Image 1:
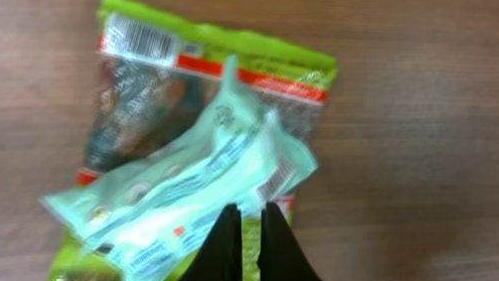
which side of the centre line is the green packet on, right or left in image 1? left
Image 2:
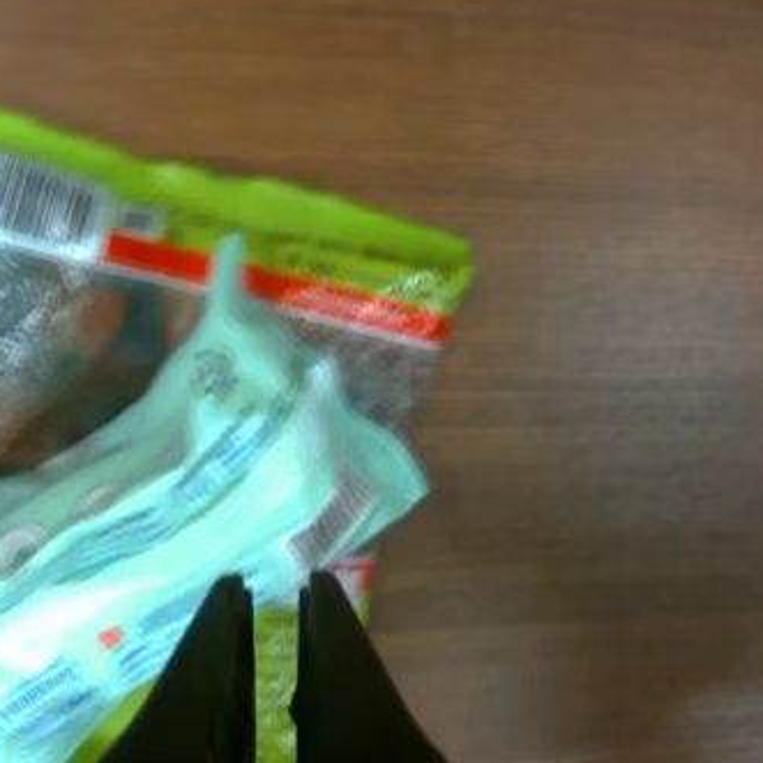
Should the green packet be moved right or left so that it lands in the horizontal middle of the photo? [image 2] right
